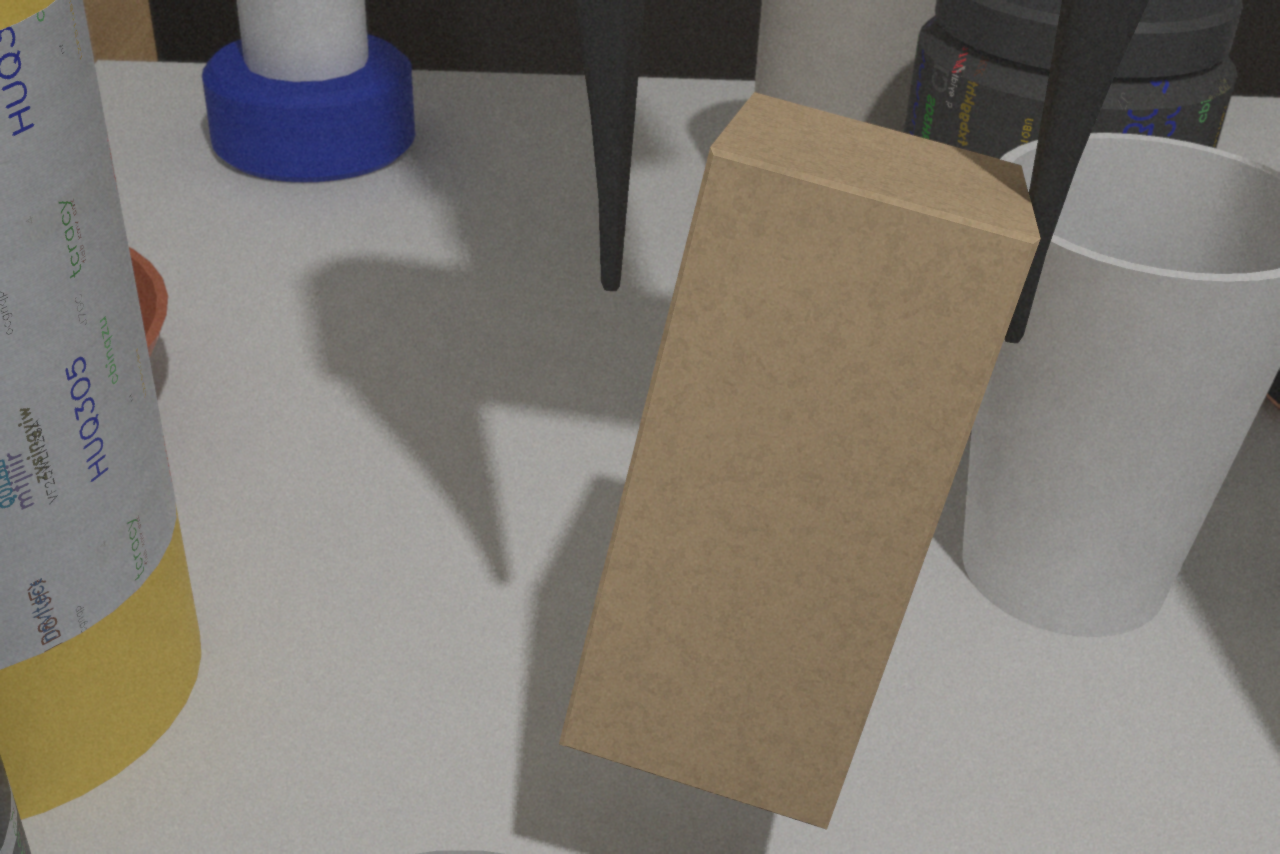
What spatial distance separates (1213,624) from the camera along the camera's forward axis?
34.7 cm

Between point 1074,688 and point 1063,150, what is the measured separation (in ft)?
0.53

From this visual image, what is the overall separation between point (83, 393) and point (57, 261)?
2.6 cm

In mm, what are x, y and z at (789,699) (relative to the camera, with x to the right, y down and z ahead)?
(24, 43, 226)

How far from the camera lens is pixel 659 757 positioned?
0.23 metres

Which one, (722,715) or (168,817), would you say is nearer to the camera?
(722,715)

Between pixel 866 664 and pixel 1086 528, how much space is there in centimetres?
12.0

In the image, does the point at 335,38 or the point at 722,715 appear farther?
the point at 335,38

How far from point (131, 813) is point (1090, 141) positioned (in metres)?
0.26

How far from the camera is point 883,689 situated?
32.5cm

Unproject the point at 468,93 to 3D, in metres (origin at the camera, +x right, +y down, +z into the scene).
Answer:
(-0.074, -0.145, 0.615)

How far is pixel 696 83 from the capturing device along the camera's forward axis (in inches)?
25.00

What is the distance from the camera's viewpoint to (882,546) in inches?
8.38

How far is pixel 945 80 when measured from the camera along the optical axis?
370mm

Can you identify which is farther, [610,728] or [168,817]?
[168,817]

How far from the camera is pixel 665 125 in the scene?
594 mm

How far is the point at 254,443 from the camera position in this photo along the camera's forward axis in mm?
395

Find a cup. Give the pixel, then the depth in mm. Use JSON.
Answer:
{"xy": [1125, 383], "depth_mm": 293}
